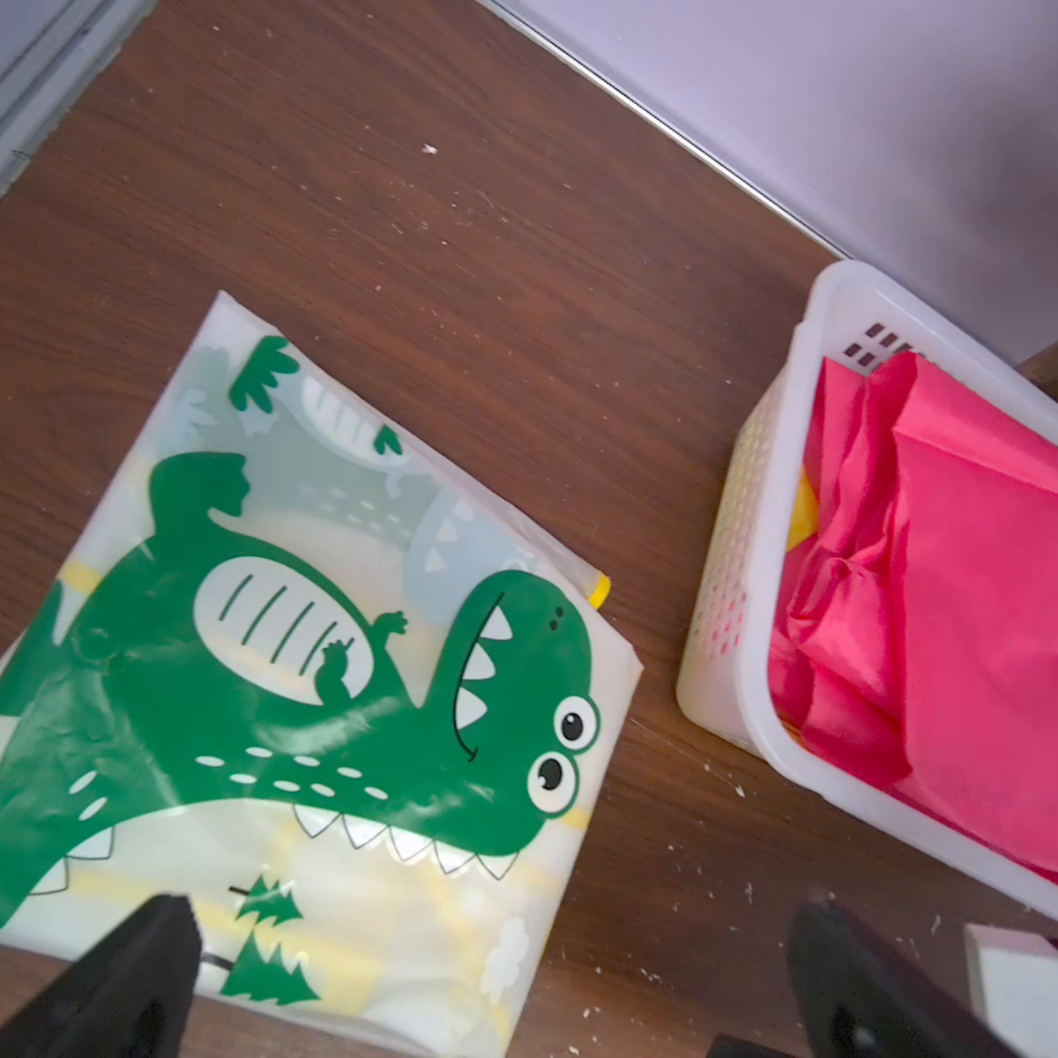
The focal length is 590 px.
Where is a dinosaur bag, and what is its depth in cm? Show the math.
Pixel: (298, 714)
Edges: (42, 607), (591, 809)
Apparent span = sqrt((591 - 42)^2 + (809 - 607)^2) = 585 px
Actual span ≈ 22.5 cm
Depth = focal length * actual span / apparent span = 590 * 22.5 / 585 = 22.7 cm
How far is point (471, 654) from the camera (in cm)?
25.7
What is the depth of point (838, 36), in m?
0.406
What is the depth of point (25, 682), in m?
0.191
